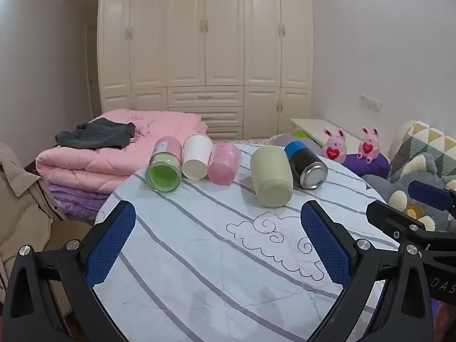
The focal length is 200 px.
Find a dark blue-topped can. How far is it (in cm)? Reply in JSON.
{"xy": [308, 170], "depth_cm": 35.6}
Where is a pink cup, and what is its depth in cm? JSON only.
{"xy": [225, 158], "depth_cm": 39.2}
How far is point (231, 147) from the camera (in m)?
0.42
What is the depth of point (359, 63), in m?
1.21
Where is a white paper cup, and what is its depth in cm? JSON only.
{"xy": [198, 146], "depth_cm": 43.1}
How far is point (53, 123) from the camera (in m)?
2.18
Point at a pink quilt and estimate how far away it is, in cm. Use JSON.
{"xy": [101, 170], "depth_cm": 85.2}
